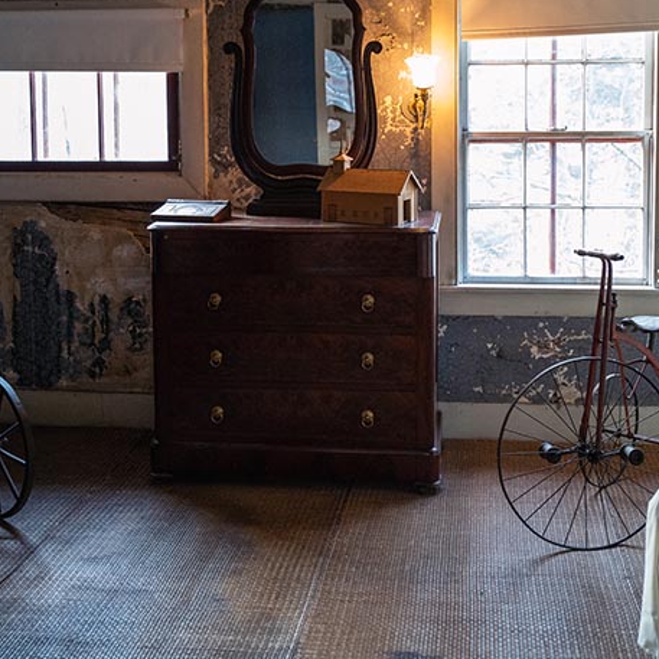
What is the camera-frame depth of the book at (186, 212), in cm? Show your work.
Opposite edges: (151, 212), (232, 214)
True size parallel to the image plane ≈ 37.4 cm
Apparent size = sqrt((232 - 151)^2 + (214 - 212)^2) = 81 px
Focal length ≈ 1150 px
Distance = focal length * true size / apparent size = 1150 * 37.4 / 81 = 531.0 cm
